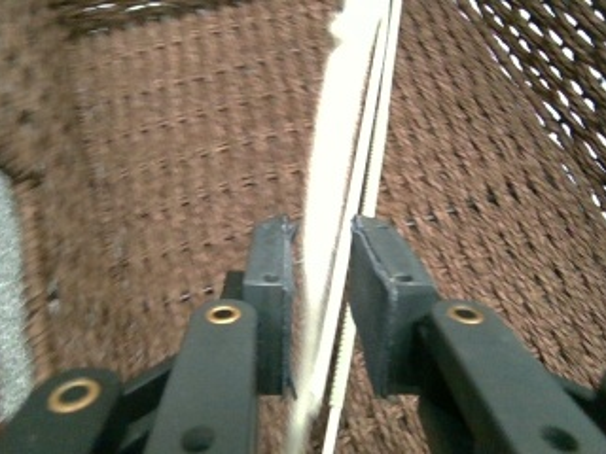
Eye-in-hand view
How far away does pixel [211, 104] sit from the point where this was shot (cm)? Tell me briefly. Close to 23.0 cm.
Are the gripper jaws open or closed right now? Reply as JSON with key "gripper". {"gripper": "open"}
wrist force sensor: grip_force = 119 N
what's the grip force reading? 119 N
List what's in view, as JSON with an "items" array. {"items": ["dark gripper fingers", "brown woven surface", "long pale strip", "grey speckled surface"]}
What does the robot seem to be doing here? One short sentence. It seems to be picking up or placing a long pale strip on a brown woven surface.
